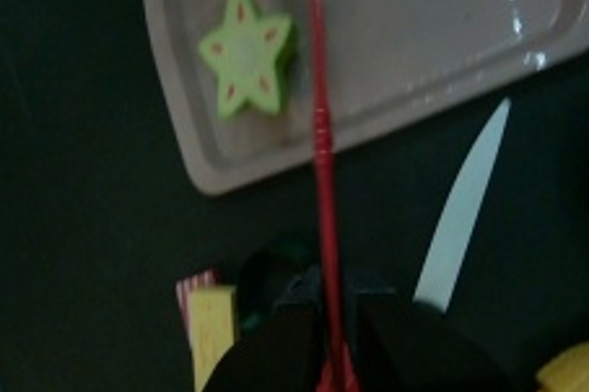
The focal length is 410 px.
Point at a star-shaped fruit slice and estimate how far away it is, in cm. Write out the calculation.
Location: (247, 55)
Edges: (201, 46), (286, 57)
Size in the image = sqrt((286 - 201)^2 + (57 - 46)^2) = 86 px
Actual size: about 4.7 cm
Depth = focal length * actual size / size in the image = 410 * 4.7 / 86 = 22.4 cm
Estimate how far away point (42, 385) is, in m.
0.306
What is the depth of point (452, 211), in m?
0.214
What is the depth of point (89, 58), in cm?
27.7
